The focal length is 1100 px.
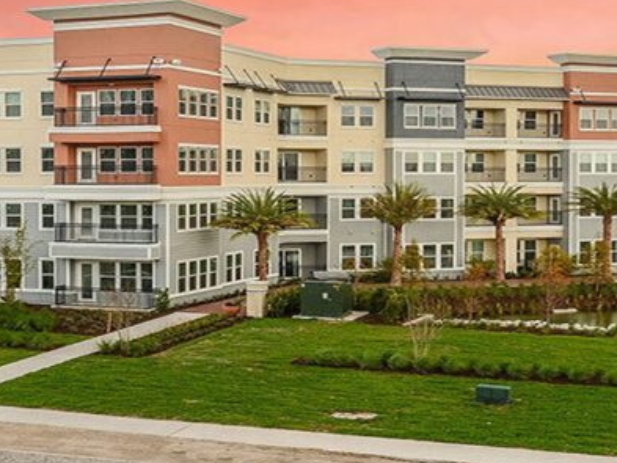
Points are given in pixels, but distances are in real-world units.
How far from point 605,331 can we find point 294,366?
14497 mm

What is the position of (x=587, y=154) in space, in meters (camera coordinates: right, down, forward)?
(16.56, -4.61, 66.22)

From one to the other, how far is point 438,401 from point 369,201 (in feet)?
108

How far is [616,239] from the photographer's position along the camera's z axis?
219ft

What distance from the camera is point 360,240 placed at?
62372mm

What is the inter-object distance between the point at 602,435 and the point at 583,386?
18.9ft

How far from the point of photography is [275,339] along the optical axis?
132 ft

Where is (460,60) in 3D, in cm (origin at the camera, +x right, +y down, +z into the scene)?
(869, -979, 6288)

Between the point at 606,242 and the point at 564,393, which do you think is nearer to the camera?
the point at 564,393

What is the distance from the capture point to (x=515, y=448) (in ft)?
79.5

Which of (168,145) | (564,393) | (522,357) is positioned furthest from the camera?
(168,145)

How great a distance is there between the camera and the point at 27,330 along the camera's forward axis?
41.9 metres

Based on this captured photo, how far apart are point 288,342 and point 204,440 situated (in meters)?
14.6

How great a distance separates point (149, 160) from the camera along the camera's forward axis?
158ft

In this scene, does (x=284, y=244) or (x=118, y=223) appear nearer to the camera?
(x=118, y=223)

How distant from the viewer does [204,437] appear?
2512 cm

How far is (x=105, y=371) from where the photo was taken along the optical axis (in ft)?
109

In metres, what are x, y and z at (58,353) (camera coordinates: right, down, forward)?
(-8.35, 4.09, 36.71)

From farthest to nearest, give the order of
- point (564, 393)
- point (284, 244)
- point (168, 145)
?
point (284, 244), point (168, 145), point (564, 393)

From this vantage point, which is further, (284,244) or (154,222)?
(284,244)

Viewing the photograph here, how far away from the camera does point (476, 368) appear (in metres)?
32.5

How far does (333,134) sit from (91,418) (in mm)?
36460

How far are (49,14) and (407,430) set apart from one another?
101ft
